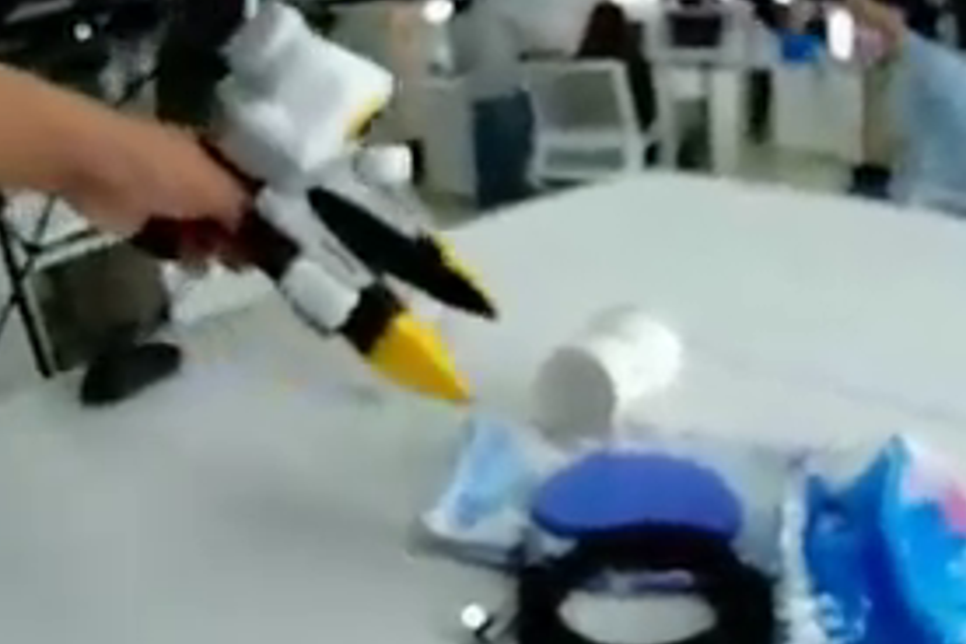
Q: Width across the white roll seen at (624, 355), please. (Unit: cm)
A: 5.0 cm
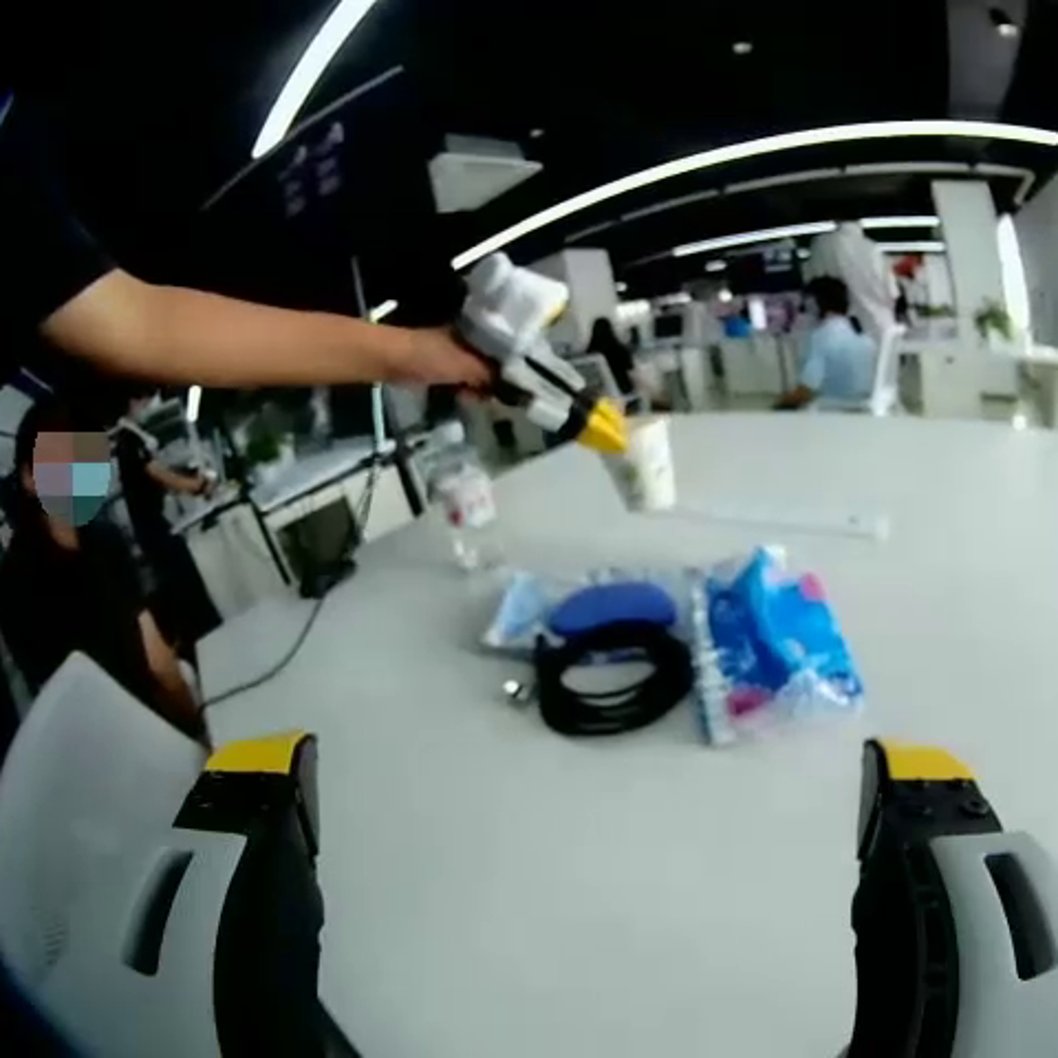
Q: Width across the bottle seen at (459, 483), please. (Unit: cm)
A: 6.3 cm
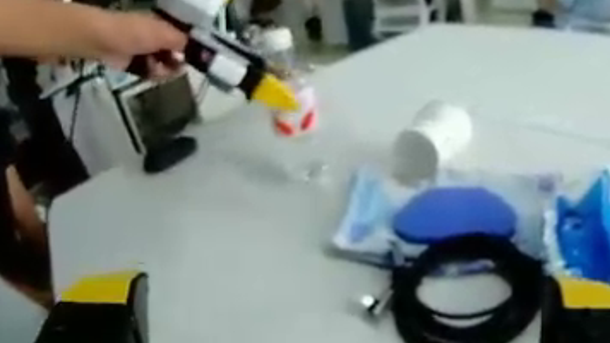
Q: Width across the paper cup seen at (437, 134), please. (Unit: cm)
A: 5.1 cm
